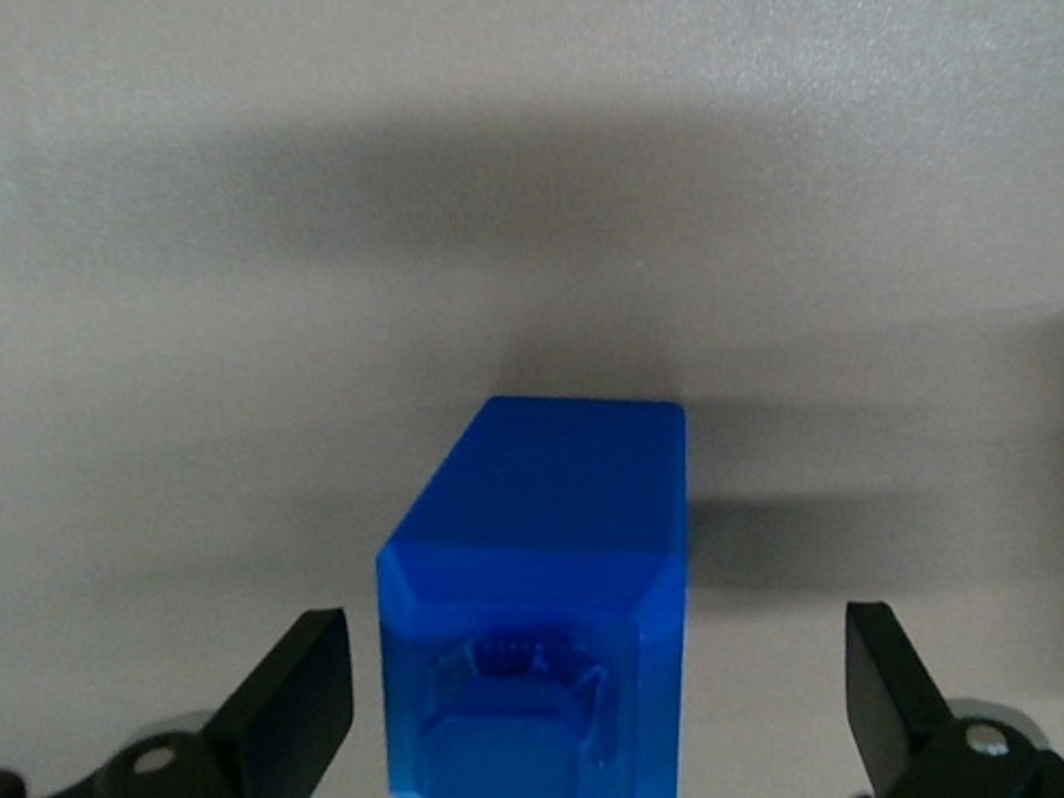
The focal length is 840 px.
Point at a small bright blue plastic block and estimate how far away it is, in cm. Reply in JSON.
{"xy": [534, 566], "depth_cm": 11.9}
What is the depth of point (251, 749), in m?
0.104
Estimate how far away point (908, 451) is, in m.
0.185
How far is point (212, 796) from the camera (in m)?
0.088
